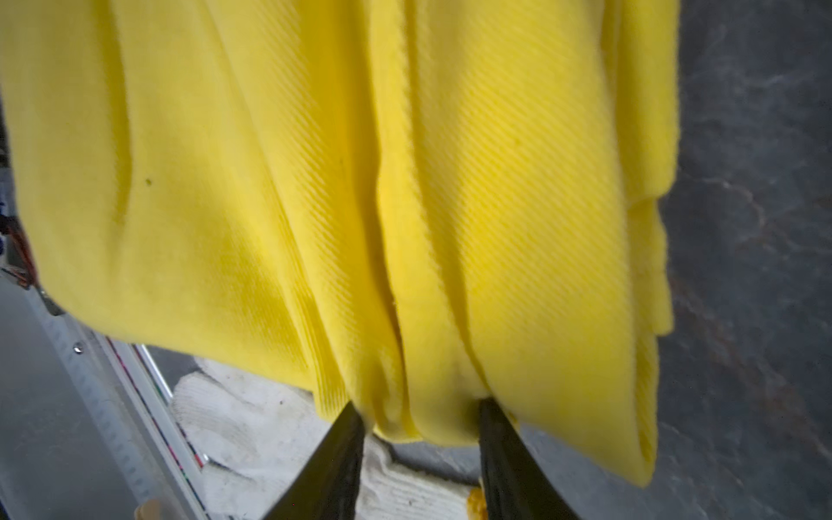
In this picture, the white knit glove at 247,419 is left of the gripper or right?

left

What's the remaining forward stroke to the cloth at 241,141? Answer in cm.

1.7 centimeters

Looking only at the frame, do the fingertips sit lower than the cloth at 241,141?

yes

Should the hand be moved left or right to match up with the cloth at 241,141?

left

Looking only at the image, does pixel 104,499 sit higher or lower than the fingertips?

lower

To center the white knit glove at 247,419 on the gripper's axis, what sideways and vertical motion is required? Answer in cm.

left by 10.0 centimeters, down by 6.8 centimeters

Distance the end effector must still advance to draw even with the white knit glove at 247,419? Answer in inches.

1.9 inches

